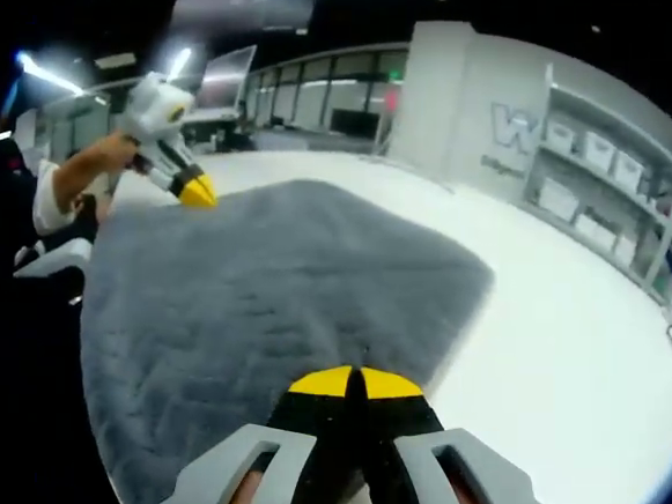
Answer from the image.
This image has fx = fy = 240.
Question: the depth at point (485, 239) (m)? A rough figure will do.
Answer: 0.36 meters

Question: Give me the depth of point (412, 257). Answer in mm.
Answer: 231 millimeters

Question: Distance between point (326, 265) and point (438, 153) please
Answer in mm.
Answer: 2697 millimeters

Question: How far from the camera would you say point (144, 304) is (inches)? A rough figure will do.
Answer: 5 inches

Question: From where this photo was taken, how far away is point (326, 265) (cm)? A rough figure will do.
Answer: 19 centimeters

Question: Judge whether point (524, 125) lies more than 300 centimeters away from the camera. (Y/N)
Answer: N

